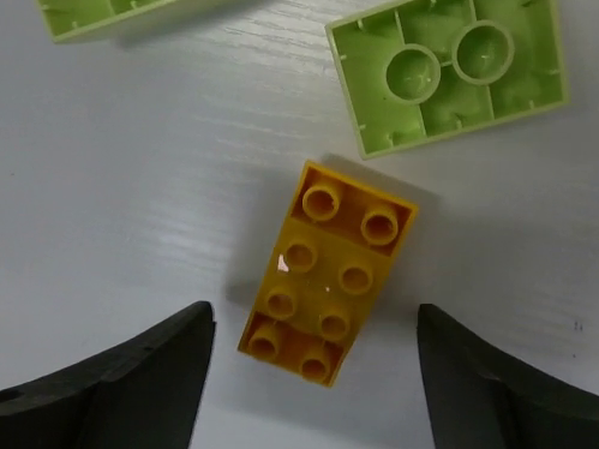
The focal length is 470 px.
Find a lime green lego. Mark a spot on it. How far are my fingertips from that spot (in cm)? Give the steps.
Where the fingertips would meet: pixel (313, 314), depth ~ 14.9 cm
Lime green lego: pixel (454, 59), depth ~ 10.3 cm
Ahead = object depth - fingertip depth = 10.3 - 14.9 = -4.6 cm
Right of the fingertips ~ 3.3 cm
Down from the fingertips ~ -6.2 cm
Total distance = sqrt(ahead**2 + right**2 + down**2) = sqrt((-4.6)**2 + 3.3**2 + (-6.2)**2) = 8.4 cm
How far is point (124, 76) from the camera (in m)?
0.135
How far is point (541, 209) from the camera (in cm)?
13.3
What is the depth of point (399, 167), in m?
0.134
